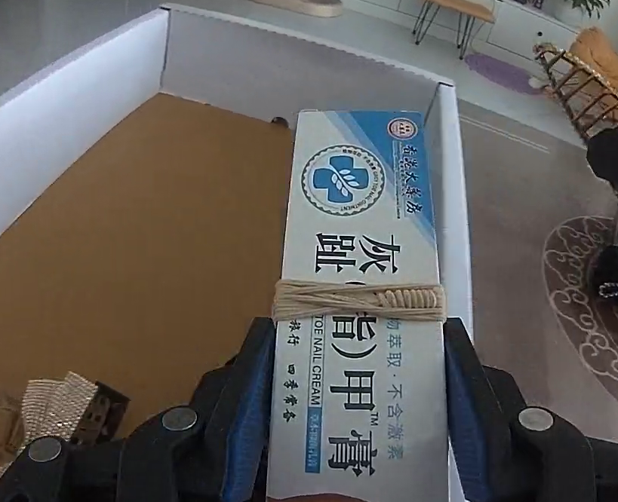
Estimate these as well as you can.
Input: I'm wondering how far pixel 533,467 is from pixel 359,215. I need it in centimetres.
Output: 8.3 cm.
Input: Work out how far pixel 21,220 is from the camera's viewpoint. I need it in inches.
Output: 12.3 in.
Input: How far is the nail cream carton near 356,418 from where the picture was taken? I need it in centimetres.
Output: 10.4 cm.
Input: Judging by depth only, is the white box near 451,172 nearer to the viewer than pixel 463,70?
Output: Yes.
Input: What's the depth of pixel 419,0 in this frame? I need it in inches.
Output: 100.1 in.
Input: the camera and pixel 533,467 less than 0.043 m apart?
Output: No.
